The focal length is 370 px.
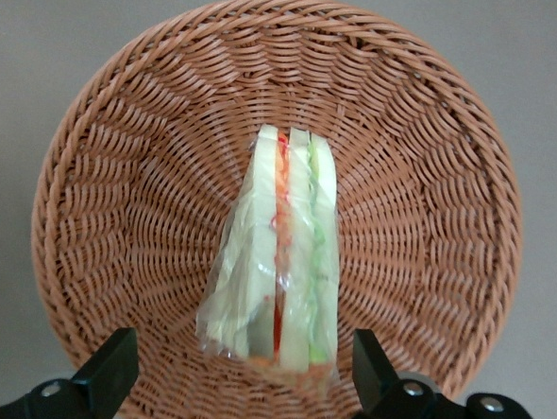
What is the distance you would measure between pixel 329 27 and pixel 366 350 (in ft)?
0.56

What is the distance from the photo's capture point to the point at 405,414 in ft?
0.30

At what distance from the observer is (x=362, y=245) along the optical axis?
0.26 meters

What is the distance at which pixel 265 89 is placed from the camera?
248 millimetres

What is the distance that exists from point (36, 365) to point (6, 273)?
0.255 ft

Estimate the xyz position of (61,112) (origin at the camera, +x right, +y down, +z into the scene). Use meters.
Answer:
(-0.157, -0.071, 0.264)

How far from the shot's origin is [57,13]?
0.841 ft

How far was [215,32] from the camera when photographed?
0.681 feet

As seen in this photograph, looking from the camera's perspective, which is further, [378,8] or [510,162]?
[378,8]

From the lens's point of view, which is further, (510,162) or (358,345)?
(510,162)

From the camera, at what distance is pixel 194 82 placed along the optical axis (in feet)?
0.77

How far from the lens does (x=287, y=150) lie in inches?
8.23

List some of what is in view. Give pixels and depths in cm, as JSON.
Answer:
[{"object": "sandwich", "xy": [282, 259], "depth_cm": 17.3}, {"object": "basket", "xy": [141, 174], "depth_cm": 25.7}]

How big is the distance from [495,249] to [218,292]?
0.555ft

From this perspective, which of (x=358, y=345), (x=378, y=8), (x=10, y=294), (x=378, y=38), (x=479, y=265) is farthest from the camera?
(x=10, y=294)

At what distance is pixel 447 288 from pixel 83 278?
0.801 feet

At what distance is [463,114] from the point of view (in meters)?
0.21

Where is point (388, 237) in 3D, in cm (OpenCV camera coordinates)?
(7.8, 2.0, 26.0)
